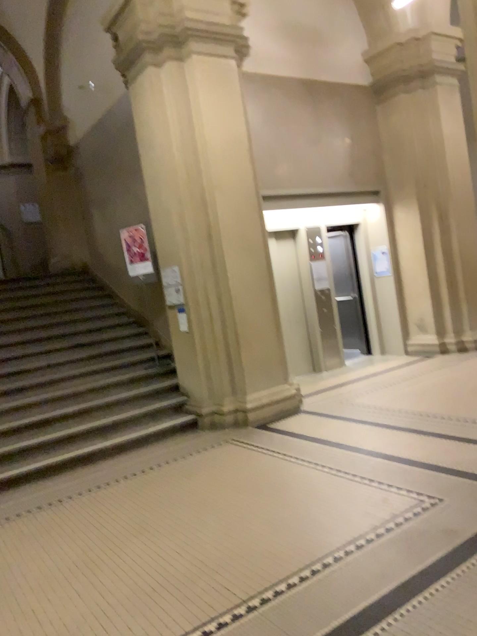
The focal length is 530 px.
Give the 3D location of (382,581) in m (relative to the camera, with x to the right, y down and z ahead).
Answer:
(0.68, 1.27, 2.48)

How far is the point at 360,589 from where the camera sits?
2.45m

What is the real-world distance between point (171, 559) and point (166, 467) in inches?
64.8

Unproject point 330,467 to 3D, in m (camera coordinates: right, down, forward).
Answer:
(0.72, 1.20, 4.07)

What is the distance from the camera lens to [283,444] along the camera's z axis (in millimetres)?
4805

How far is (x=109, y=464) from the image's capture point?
4.89 metres

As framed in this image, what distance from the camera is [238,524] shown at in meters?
3.30

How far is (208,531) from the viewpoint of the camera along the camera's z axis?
326 cm

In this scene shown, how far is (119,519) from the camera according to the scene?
3680 millimetres

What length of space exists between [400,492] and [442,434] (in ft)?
3.92

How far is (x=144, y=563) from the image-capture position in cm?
300

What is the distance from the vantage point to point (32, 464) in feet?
15.6

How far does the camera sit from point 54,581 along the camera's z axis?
2.96 meters

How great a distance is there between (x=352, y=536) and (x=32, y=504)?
2.65 metres

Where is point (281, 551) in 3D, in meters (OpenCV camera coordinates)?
(0.24, 1.32, 2.89)
